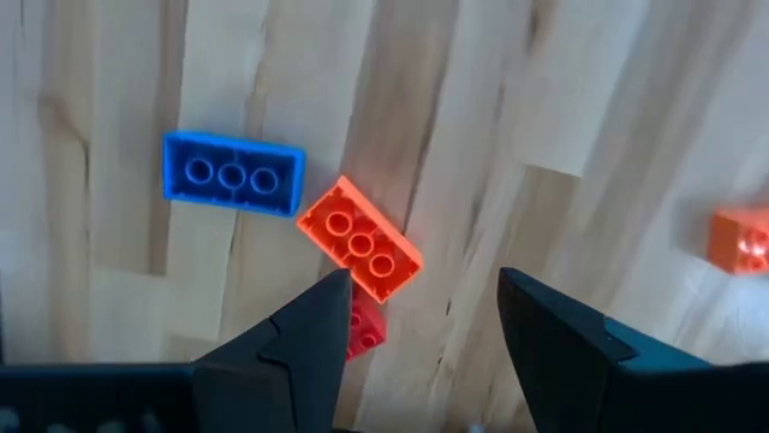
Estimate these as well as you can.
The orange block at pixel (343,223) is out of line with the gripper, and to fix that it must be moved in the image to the right.
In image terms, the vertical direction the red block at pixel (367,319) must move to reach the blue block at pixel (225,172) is up.
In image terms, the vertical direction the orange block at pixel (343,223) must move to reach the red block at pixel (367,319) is down.
